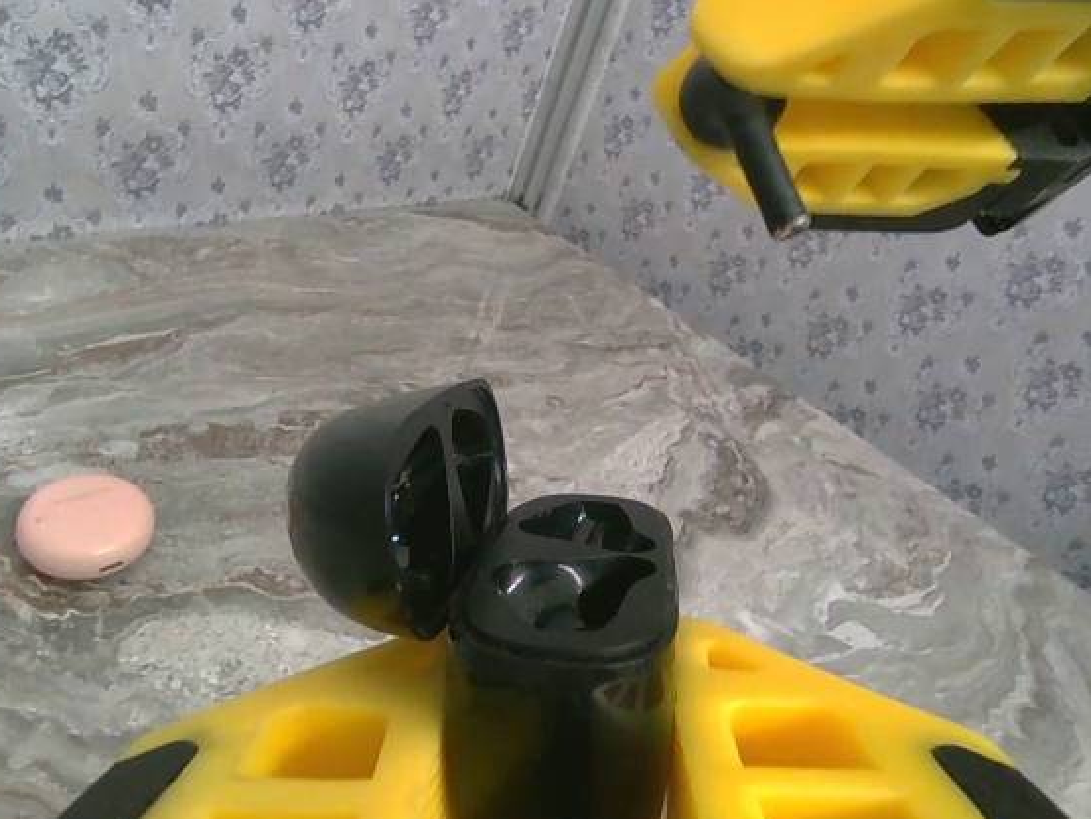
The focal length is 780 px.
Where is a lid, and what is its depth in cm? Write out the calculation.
Location: (397, 482)
Edges: (379, 402), (427, 638)
Apparent size = sqrt((427 - 379)^2 + (638 - 402)^2) = 241 px
Physical size ≈ 2.2 cm
Distance from the camera = focal length * physical size / apparent size = 780 * 2.2 / 241 = 7.1 cm
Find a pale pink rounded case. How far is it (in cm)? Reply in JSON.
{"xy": [87, 523], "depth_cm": 30.9}
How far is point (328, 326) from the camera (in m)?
0.518
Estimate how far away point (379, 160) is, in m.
0.708
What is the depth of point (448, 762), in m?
0.066
